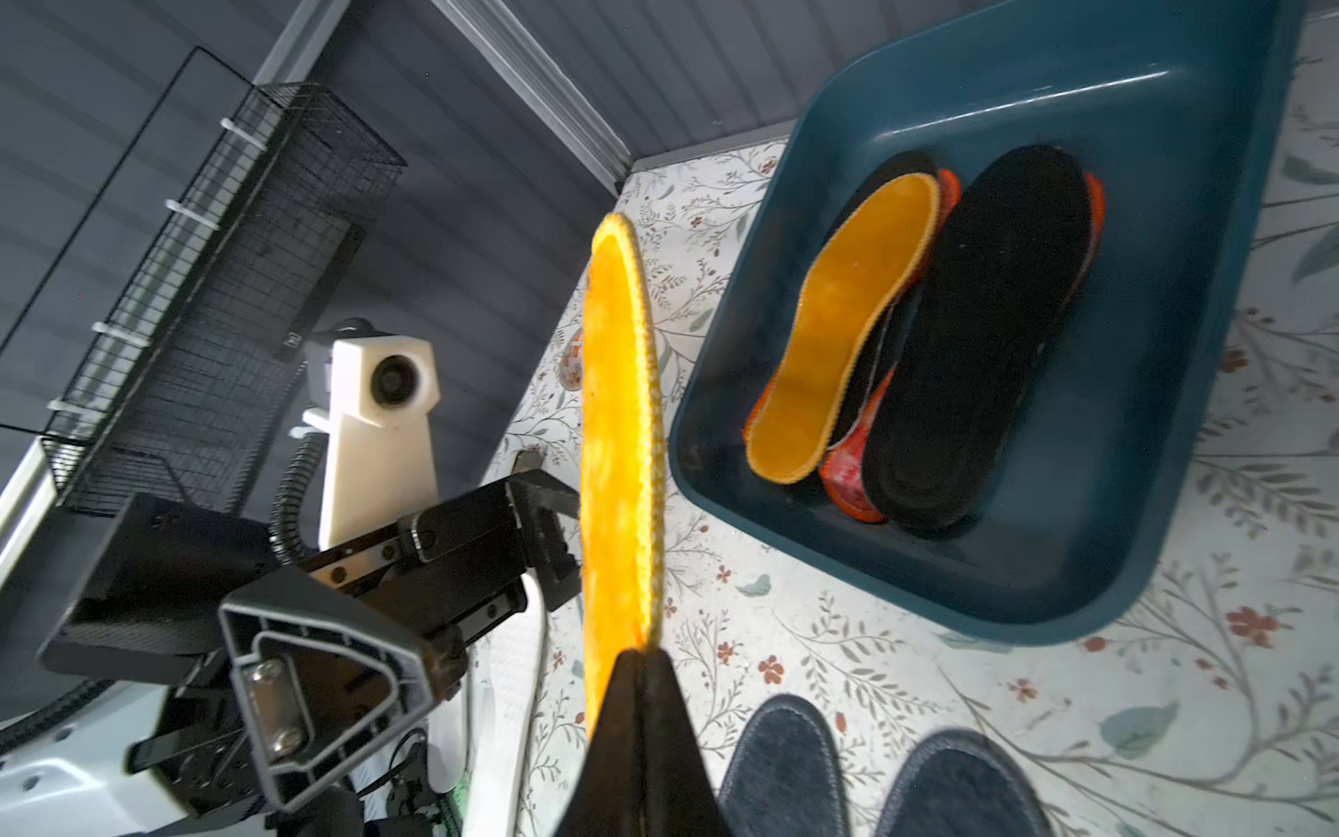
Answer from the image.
> Checking: how far is the orange-yellow insole seen at column 867, row 263 from my camera right now? Tell me briefly.
13.0 inches.
> Guess how far the black insole seen at column 1015, row 236 is from the lens. Tell me briefly.
It's 10.9 inches away.
> The length of the black insole seen at column 1015, row 236 is what? Tell me briefly.
I make the black insole seen at column 1015, row 236 about 9.1 inches.
> Measure the orange-yellow insole seen at column 867, row 263 to the black insole seen at column 1015, row 236, straight line. Tell me briefly.
Straight line: 3.3 inches.
